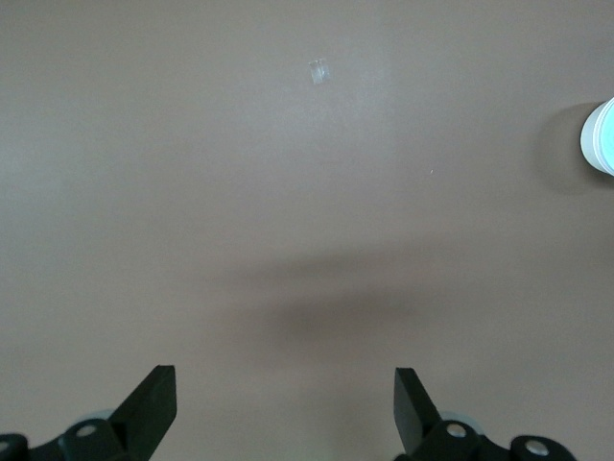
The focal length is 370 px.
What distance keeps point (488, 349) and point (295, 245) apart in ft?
1.101

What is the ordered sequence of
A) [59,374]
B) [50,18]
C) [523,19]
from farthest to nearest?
[59,374] > [50,18] > [523,19]

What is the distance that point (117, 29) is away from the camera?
50.4cm

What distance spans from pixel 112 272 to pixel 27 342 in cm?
20.2

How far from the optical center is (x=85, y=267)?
0.576m

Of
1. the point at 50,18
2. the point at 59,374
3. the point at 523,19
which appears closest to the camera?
the point at 523,19

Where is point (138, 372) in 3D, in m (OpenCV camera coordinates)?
(-0.282, 0.226, 0.607)

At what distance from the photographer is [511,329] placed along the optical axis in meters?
0.556

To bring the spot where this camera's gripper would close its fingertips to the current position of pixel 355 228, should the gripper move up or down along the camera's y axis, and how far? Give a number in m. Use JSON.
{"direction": "up", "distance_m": 0.072}

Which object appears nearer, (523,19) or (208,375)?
(523,19)

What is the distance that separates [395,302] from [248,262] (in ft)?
0.749

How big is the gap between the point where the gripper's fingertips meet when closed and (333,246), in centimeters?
38.8

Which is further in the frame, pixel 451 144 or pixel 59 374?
pixel 59 374

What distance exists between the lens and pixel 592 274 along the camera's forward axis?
533 mm

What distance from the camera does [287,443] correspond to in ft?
2.028

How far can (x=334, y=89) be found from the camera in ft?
1.653

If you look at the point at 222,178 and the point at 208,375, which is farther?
the point at 208,375

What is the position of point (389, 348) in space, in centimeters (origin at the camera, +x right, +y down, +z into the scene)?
(12.3, 17.5, 57.3)

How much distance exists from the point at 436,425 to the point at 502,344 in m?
0.529

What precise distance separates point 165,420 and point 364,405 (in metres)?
0.518

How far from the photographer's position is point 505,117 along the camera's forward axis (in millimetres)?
498

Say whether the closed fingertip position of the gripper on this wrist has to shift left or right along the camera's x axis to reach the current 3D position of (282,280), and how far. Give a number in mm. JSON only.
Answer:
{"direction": "left", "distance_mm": 31}

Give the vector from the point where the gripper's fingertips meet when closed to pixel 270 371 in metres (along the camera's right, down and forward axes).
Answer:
(-0.054, 0.156, 0.429)

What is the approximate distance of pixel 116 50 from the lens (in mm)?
510

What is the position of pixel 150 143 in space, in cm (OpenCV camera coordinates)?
(-23.0, -13.1, 53.3)

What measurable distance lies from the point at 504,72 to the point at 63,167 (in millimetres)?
636

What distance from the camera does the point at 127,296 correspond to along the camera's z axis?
22.91 inches
